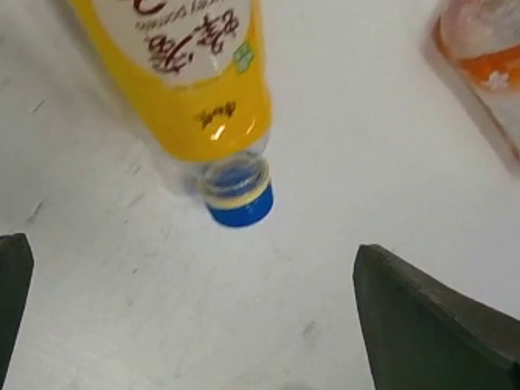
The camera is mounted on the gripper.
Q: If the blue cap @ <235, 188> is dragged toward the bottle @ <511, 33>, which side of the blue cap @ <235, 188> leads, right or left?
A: Right.
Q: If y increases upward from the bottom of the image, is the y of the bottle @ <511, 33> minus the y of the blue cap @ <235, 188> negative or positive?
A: Positive.
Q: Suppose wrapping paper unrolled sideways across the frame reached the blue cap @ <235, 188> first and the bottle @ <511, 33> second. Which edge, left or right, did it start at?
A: Left.
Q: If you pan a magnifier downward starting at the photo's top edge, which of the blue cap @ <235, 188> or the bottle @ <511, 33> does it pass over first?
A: The bottle.
